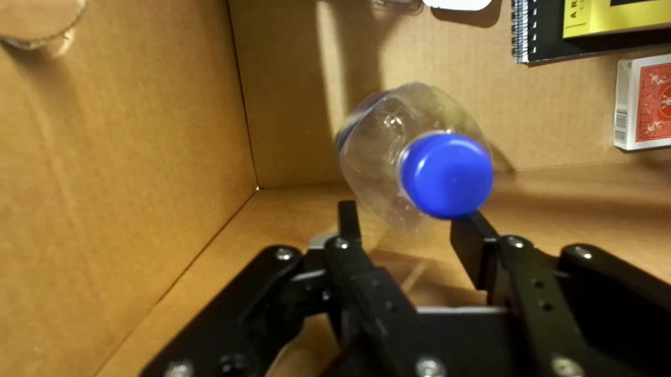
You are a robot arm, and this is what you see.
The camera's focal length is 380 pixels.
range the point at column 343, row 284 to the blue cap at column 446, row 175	6.3cm
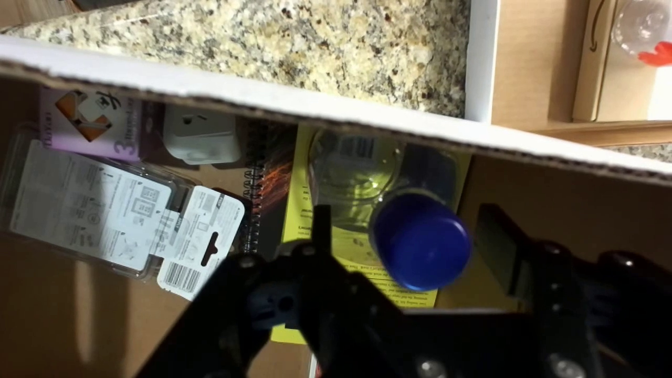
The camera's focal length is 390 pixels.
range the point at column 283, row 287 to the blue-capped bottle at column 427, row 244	4.6cm
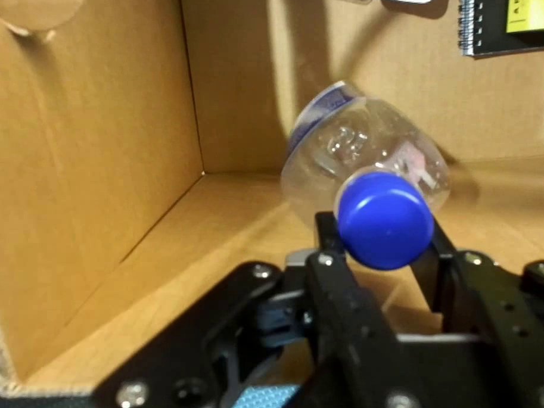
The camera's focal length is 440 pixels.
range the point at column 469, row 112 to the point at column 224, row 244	23.4cm
